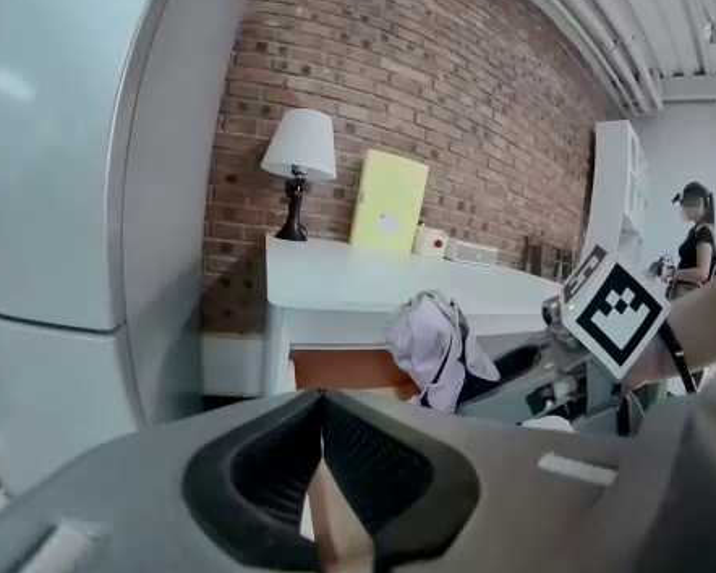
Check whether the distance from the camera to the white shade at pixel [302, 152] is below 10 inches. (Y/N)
N.
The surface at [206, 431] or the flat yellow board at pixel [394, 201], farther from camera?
The flat yellow board at pixel [394, 201].
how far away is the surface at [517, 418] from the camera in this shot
It's about 6.8 inches away.
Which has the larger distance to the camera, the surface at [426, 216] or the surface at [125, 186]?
The surface at [426, 216] sits farther back.
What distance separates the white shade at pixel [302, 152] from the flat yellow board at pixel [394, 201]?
That's roughly 14.6 inches.
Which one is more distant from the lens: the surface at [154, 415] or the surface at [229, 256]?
Farther: the surface at [229, 256]
